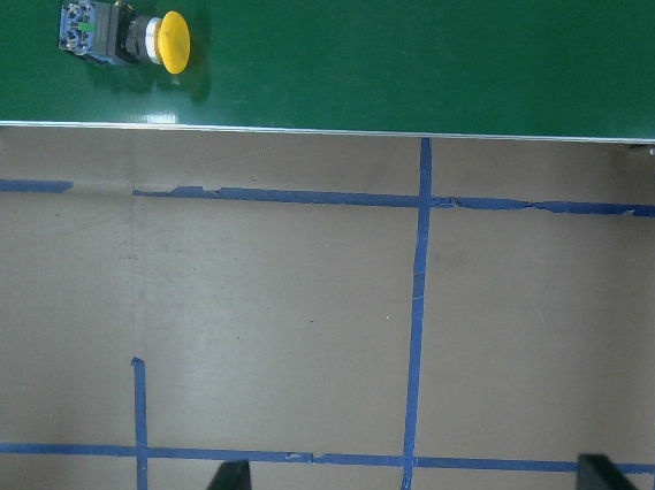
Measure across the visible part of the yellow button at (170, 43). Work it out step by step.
Physical size ≈ 2.3 cm
Opposite edges: (155, 43), (189, 43)
Size in the image = 189 − 155 = 34 px
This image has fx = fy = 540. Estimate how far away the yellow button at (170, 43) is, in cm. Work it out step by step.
Depth = focal length × physical size ÷ size in the image = 540 × 2.3 ÷ 34 = 36.5 cm
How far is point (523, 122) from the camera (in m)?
0.383
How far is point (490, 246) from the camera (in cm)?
46.7
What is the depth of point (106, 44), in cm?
35.5
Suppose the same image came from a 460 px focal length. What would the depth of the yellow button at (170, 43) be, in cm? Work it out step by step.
Depth = focal length × physical size ÷ size in the image = 460 × 2.3 ÷ 34 = 31.1 cm
